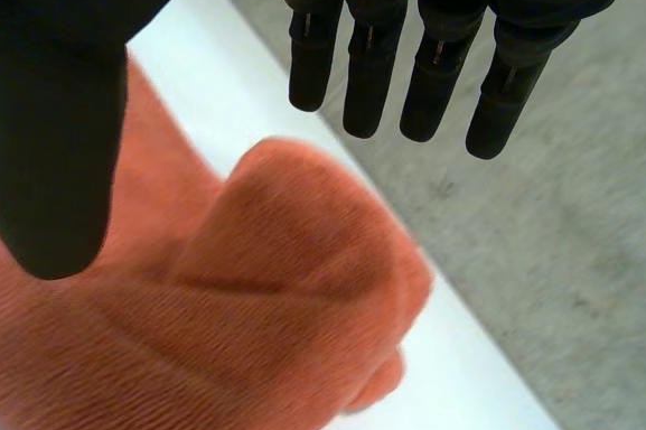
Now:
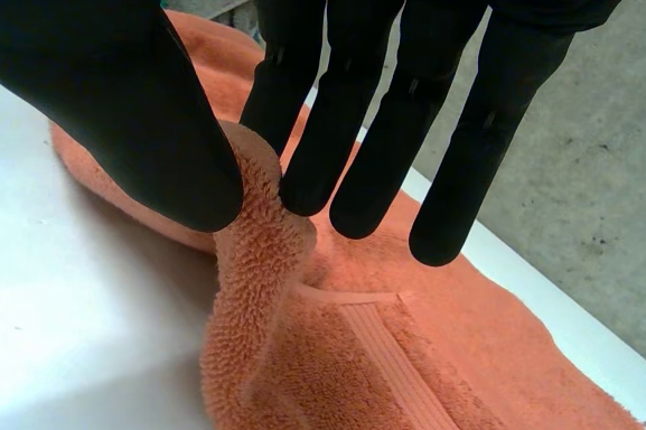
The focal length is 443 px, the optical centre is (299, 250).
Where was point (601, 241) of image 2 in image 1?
[447, 186]
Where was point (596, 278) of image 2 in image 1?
[437, 221]
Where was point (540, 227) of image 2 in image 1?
[399, 164]
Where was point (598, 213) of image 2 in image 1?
[451, 157]
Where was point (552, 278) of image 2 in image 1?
[401, 216]
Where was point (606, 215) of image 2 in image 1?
[457, 160]
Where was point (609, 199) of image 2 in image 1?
[463, 145]
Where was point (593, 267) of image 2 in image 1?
[438, 210]
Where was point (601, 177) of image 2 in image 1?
[461, 121]
